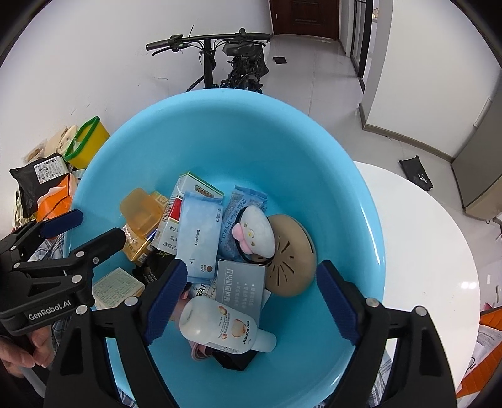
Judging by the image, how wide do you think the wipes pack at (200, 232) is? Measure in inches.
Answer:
About 1.6 inches
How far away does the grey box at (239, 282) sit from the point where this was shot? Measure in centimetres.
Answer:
About 17.2 centimetres
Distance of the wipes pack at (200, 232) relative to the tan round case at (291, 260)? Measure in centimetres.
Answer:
About 8.7 centimetres
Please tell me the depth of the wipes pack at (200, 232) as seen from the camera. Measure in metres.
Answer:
About 0.178 metres
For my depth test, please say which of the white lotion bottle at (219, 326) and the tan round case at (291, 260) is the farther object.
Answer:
The tan round case
